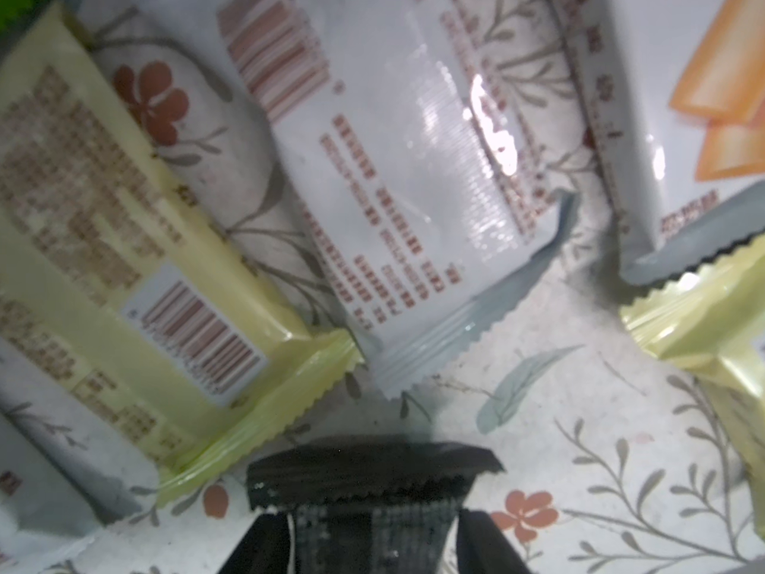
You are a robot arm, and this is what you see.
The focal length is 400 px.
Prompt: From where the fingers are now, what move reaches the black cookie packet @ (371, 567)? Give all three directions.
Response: right 0.0 in, down 0.0 in, back 0.3 in

